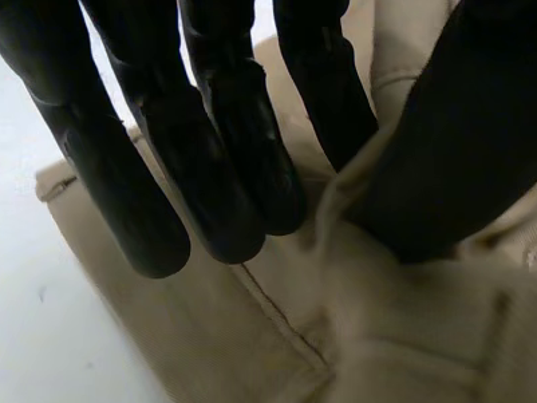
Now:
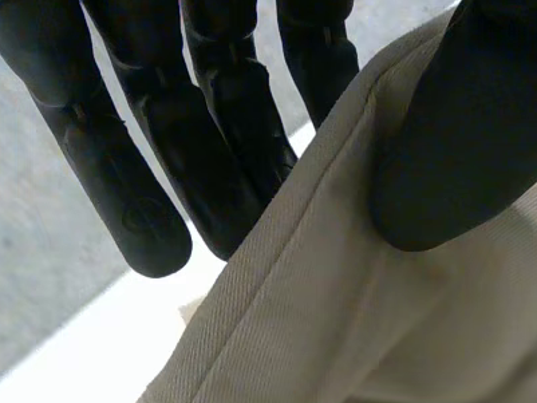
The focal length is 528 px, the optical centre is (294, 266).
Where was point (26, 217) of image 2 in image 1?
out of view
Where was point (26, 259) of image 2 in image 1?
out of view
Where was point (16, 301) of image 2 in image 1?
out of view
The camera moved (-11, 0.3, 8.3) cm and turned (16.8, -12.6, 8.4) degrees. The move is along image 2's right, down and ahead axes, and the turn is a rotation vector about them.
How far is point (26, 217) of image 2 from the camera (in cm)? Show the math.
Same point in image 1: out of view, so can't triangulate
Depth ≈ 52.2 cm
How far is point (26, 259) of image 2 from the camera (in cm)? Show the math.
Same point in image 1: out of view, so can't triangulate
Depth ≈ 52.7 cm
